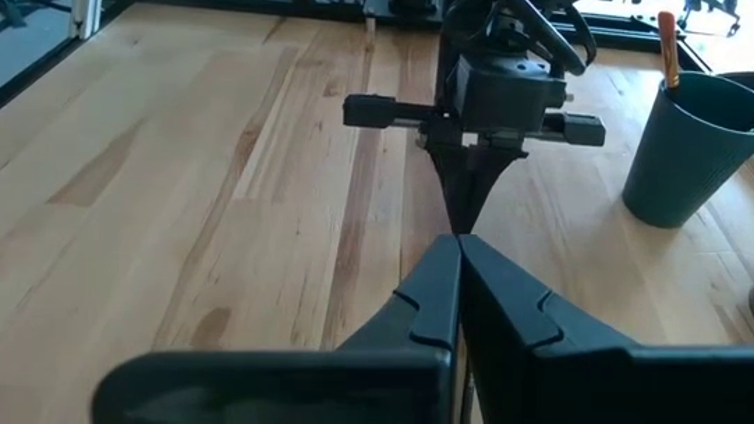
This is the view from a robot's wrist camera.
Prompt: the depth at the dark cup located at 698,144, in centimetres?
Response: about 30.6 centimetres

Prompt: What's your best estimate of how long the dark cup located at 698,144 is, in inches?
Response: about 4.7 inches

